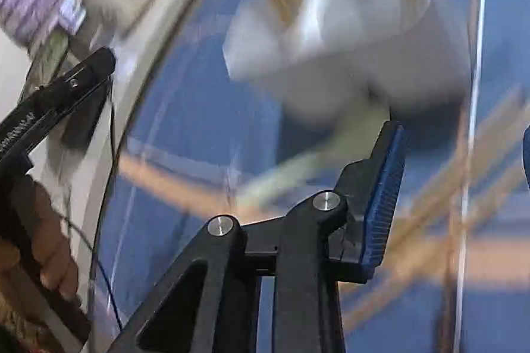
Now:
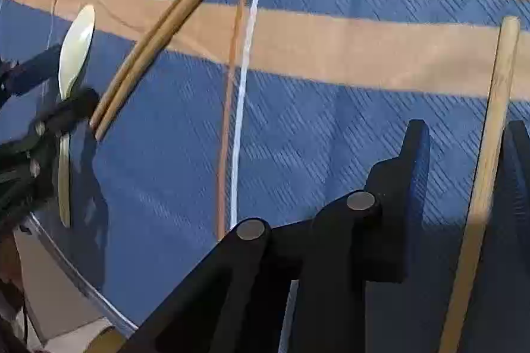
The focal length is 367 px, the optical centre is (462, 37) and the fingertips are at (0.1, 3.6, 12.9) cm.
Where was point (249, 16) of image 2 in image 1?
[459, 255]
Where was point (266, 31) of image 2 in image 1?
[479, 267]
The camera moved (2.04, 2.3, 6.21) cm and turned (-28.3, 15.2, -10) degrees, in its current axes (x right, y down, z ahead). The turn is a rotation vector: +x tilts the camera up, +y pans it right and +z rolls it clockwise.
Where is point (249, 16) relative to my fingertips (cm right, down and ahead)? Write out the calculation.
Match in image 1: (459, 255)
Lens distortion: too large to triangulate
Estimated depth ≈ 14.7 cm
Right of the camera ≈ -9.7 cm
Down from the camera ≈ -0.9 cm
Offset = (right, down, depth) − fingertips = (-9.7, -0.9, 14.7) − (0.1, 3.6, 12.9) = (-9.8, -4.5, 1.8) cm
If I closed now, would that point be between the fingertips? no
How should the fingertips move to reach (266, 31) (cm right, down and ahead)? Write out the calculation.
Match in image 1: (479, 267)
Lens distortion: too large to triangulate
Estimated depth ≈ 14.6 cm
Right of the camera ≈ -8.7 cm
Down from the camera ≈ -0.3 cm
Offset = (right, down, depth) − fingertips = (-8.7, -0.3, 14.6) − (0.1, 3.6, 12.9) = (-8.8, -3.9, 1.7) cm
If I closed now, would that point be between the fingertips? no
